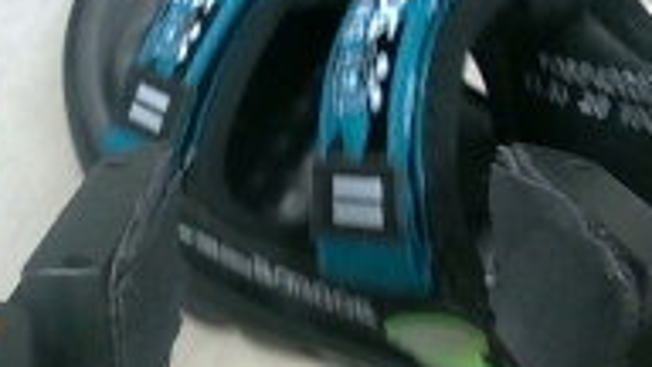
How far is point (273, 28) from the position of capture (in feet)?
0.53

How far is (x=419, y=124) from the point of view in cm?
13.4

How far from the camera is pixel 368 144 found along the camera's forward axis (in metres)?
0.14

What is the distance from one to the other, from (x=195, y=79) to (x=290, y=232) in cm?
3.8

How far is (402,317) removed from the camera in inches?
5.80

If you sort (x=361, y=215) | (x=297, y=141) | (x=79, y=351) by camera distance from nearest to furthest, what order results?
(x=79, y=351)
(x=361, y=215)
(x=297, y=141)

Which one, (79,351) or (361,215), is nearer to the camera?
(79,351)

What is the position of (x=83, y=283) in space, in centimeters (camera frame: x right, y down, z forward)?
(-2.6, 1.1, 7.6)

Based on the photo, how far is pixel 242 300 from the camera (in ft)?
0.54

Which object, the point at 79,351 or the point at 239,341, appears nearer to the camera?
the point at 79,351

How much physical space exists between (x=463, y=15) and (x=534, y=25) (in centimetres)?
2.1

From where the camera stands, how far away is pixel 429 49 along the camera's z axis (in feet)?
0.44

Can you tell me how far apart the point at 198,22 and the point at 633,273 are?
0.10 metres

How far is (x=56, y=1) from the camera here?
0.671 ft

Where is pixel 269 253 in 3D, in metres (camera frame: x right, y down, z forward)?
(-0.012, 0.015, 0.155)

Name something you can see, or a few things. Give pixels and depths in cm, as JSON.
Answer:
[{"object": "sandal", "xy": [371, 154], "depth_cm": 13.6}]

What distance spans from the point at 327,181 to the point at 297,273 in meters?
0.03

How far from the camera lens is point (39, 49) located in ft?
0.66
